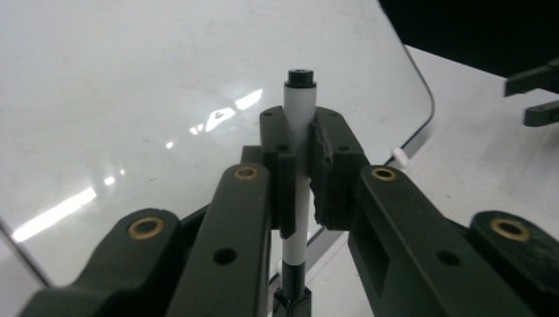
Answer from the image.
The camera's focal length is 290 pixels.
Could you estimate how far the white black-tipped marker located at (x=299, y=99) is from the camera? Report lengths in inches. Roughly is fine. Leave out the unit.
4
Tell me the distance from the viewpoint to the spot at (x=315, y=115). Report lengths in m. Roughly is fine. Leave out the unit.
0.11
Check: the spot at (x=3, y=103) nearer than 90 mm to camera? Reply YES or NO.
NO.
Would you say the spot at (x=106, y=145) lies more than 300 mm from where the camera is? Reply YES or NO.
NO.
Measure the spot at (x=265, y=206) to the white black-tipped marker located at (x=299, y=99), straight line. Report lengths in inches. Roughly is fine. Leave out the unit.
2
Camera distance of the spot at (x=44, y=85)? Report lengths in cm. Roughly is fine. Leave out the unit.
17
